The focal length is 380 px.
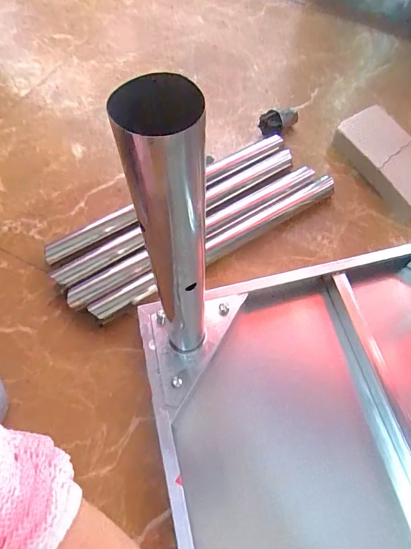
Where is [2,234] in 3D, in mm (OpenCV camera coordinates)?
(-268, -54, 522)

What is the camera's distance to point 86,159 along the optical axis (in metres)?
0.579

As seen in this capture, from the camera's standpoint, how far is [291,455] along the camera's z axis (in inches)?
18.06

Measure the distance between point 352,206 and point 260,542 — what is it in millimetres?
442

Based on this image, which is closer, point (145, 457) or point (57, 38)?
point (145, 457)

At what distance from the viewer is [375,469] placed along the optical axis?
42.9cm

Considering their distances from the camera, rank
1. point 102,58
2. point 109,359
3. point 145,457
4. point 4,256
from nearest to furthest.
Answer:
point 145,457 < point 109,359 < point 4,256 < point 102,58

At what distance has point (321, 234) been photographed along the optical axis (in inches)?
20.49

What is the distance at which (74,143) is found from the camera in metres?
0.588

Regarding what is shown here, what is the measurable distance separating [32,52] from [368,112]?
0.599m

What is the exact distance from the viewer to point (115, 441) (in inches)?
16.57

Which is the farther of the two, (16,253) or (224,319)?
(16,253)

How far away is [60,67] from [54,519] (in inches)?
27.56

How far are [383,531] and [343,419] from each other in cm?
11.2

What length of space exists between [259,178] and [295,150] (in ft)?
0.375

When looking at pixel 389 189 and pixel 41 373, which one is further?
pixel 389 189

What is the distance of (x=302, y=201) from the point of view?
0.532 meters

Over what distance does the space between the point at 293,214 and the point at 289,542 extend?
0.390 meters

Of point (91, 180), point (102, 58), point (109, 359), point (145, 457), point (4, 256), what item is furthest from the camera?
point (102, 58)

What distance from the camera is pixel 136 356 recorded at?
0.458 metres

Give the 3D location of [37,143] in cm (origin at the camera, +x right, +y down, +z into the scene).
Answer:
(-25.6, -20.2, 59.4)

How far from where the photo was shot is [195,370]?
0.410 meters

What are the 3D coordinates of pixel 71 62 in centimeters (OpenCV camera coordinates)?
(-24.1, -38.3, 69.1)
